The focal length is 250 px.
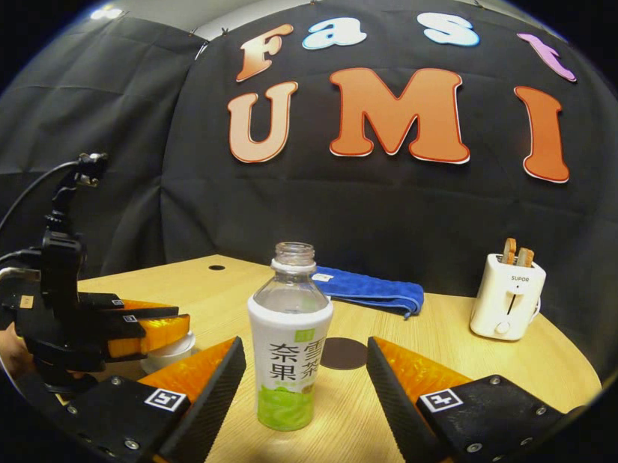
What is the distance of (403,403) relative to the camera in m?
0.066

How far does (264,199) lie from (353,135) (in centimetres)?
33.3

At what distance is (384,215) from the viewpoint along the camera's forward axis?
0.553 meters

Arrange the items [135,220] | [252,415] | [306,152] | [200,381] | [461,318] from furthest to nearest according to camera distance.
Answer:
[135,220] > [306,152] > [461,318] > [252,415] > [200,381]

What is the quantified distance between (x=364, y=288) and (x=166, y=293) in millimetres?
460

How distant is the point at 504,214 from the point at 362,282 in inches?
15.50

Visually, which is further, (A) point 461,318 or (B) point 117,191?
(B) point 117,191

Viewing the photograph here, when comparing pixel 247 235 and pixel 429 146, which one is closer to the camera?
pixel 429 146

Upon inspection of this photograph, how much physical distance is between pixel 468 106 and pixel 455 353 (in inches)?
23.18

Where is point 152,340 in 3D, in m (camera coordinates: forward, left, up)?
(0.174, 0.153, -0.120)

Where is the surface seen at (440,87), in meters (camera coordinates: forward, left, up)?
(0.417, -0.321, 0.403)

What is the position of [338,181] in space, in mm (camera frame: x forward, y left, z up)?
(588, -76, 143)

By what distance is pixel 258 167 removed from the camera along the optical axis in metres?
0.695

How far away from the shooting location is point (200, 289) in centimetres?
52.7

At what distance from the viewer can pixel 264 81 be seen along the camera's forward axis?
0.657 metres

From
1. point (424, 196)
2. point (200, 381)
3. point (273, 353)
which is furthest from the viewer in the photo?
point (424, 196)

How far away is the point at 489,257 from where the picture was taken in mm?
388

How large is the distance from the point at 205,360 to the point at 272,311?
0.052 metres

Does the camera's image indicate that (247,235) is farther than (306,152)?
Yes

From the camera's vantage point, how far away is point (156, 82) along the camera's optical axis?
2.270 ft

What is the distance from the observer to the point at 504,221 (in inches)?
16.31

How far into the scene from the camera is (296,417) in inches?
5.78
